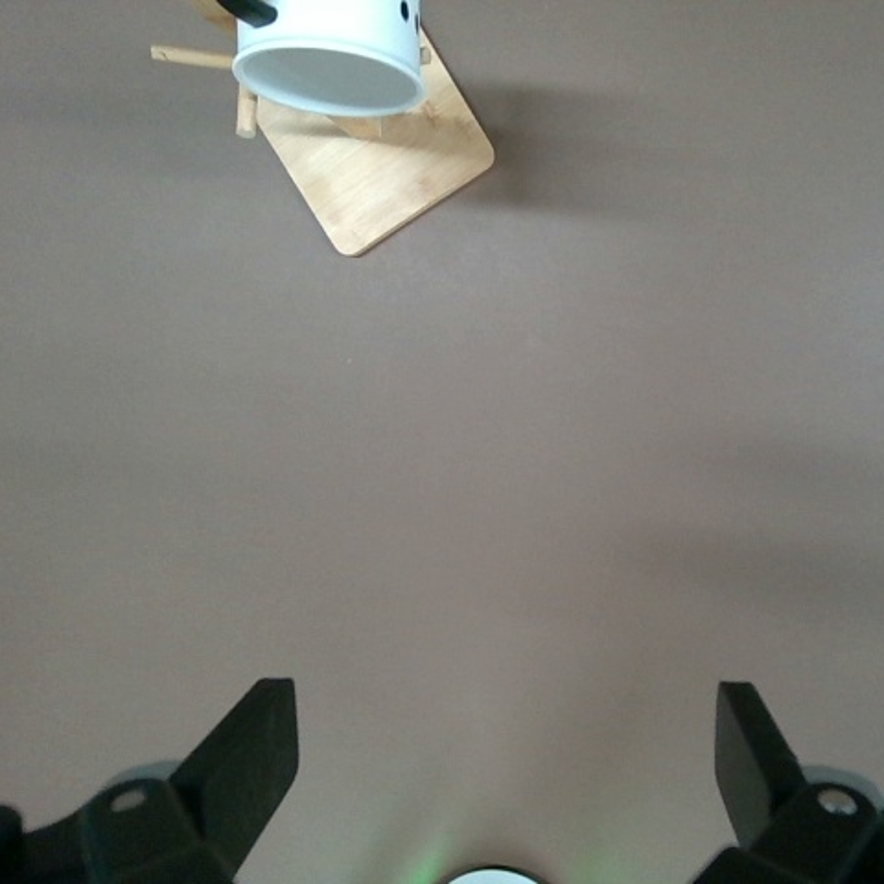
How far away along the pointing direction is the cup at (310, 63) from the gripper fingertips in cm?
19.5
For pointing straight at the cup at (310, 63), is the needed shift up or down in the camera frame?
up
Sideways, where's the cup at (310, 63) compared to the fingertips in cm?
left: 10.5
